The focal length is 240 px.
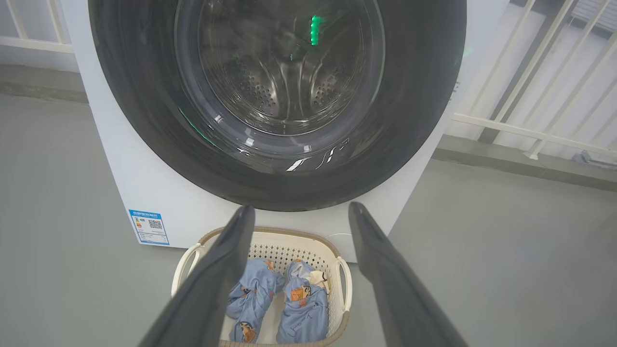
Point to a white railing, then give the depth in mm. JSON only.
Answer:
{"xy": [530, 130], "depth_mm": 1213}

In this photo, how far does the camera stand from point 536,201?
1.056 meters

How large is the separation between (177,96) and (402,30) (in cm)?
32.6

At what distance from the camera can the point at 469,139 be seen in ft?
4.665

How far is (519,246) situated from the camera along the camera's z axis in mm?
788

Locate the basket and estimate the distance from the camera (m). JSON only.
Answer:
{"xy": [337, 260], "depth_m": 0.470}

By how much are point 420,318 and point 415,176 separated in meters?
0.433

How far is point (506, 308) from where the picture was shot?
0.587 meters

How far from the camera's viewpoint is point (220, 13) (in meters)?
0.320

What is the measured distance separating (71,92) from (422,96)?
1.398m

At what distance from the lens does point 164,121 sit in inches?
13.92

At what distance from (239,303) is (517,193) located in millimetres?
1292

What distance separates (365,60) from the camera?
0.349 meters

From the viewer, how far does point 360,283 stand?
58.1 centimetres

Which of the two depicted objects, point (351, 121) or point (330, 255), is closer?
point (351, 121)

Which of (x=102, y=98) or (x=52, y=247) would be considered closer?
(x=102, y=98)

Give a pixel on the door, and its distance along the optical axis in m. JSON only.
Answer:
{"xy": [414, 105], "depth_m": 0.343}

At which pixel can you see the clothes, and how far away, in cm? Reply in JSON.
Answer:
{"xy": [299, 309], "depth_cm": 42.9}

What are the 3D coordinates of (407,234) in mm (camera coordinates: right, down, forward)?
(317, 215, 756)

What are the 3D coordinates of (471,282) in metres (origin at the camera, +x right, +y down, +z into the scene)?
(0.450, 0.319, 0.640)
